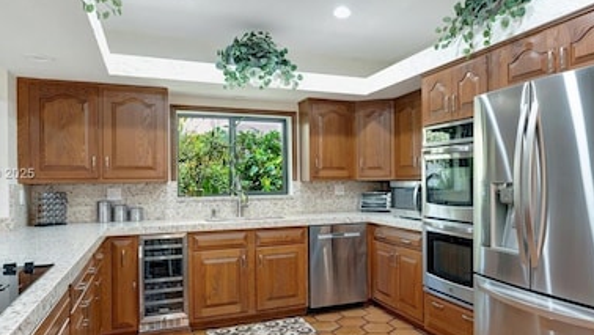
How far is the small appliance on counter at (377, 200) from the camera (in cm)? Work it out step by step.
Edge pixels: (359, 201), (391, 201)
Physical span ≈ 34.3 cm
Span in the image = 391 - 359 = 32 px
Focal length ≈ 420 px
Distance = focal length * physical span / span in the image = 420 * 34.3 / 32 = 450.2 cm
